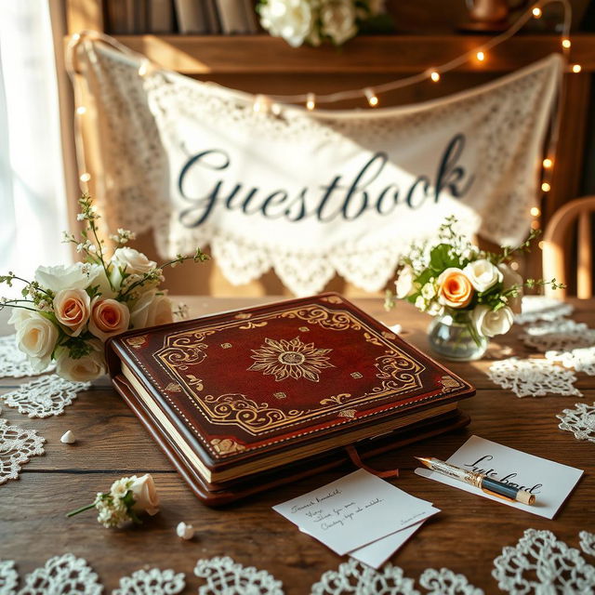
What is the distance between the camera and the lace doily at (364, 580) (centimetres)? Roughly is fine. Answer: The depth is 84 cm.
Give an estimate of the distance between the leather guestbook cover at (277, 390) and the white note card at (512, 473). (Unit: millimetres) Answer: It's about 230 mm.
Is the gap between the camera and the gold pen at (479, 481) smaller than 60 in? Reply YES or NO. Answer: YES
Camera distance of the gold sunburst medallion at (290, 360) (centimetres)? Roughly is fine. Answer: Estimated at 105 cm.
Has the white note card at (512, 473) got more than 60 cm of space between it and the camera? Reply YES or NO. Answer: YES
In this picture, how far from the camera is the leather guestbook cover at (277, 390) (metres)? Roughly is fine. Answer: Its depth is about 0.99 m.
